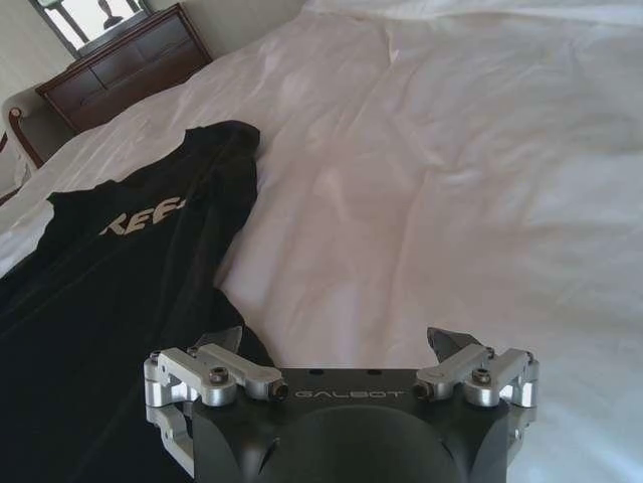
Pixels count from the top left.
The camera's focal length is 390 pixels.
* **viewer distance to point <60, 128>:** 290.6 cm
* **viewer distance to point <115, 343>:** 36.2 cm
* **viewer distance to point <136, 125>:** 111.2 cm
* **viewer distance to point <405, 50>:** 57.8 cm
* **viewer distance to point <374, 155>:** 39.2 cm
